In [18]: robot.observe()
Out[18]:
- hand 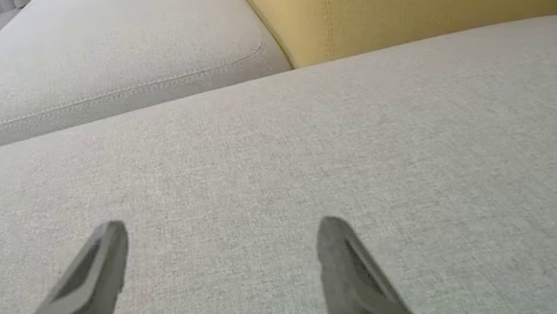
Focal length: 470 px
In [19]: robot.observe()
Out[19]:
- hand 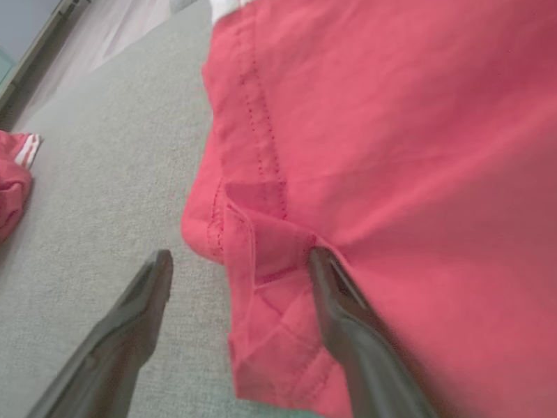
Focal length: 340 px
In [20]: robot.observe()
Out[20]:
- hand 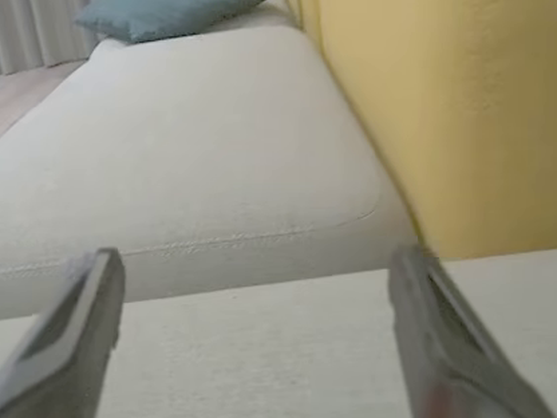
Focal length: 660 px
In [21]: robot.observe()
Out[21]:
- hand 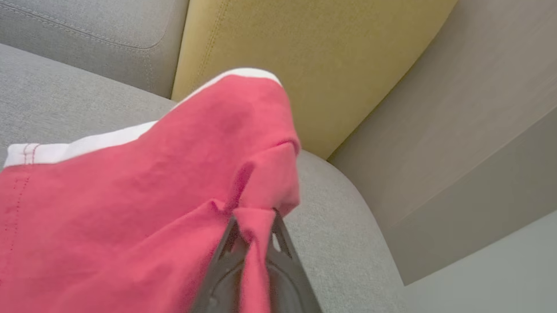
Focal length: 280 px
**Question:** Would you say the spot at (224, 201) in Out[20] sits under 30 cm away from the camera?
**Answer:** no

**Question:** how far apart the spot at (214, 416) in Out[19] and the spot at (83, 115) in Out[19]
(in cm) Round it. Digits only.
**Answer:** 29

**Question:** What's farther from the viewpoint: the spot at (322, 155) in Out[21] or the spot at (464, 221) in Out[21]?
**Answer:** spot at (322, 155) in Out[21]

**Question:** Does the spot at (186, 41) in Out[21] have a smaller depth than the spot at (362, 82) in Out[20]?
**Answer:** yes

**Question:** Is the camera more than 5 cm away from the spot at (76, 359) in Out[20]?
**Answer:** yes

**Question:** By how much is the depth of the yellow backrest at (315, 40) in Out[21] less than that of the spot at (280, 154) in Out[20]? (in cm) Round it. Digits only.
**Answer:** 34

